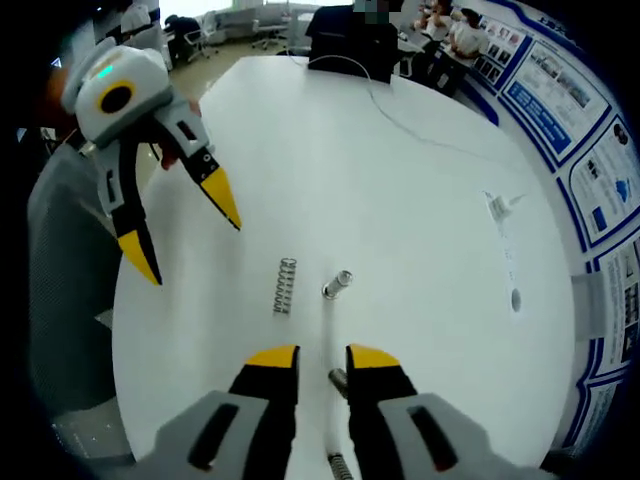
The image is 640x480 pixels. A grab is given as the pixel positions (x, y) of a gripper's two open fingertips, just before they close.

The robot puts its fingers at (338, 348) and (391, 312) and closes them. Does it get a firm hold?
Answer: No

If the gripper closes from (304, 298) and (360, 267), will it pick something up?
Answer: Yes

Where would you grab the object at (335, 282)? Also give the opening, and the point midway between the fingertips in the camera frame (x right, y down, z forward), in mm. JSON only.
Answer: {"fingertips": [[317, 306], [352, 267]], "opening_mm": 47, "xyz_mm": [10, 34, 178]}

